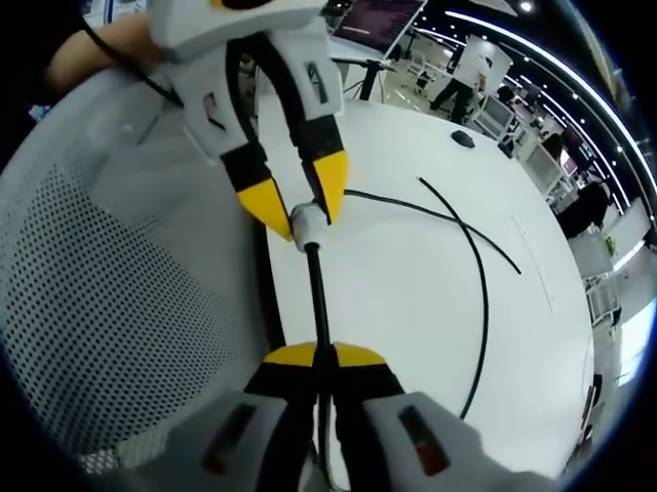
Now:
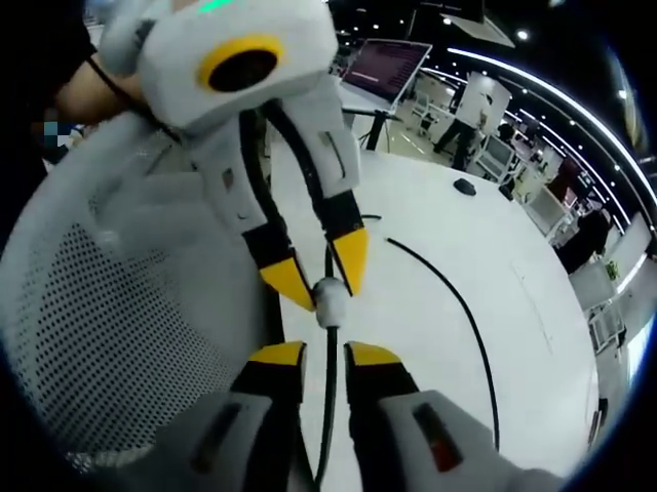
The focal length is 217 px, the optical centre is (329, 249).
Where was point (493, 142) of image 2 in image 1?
[492, 103]
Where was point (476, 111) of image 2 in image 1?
[475, 72]
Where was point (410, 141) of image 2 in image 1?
[405, 99]
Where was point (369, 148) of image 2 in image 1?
[362, 98]
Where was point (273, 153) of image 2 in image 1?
[261, 107]
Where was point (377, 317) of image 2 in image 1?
[372, 261]
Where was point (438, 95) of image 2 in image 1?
[435, 56]
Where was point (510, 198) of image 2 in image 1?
[509, 156]
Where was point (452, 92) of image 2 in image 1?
[449, 54]
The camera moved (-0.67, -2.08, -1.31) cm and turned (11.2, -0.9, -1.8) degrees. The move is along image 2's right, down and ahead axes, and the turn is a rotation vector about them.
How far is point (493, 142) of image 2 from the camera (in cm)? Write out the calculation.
Same point in image 1: (492, 103)
Lens distortion: too large to triangulate
Depth ≈ 187.3 cm
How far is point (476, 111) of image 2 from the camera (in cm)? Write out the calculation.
Same point in image 1: (475, 72)
Lens distortion: too large to triangulate
Depth ≈ 225.0 cm
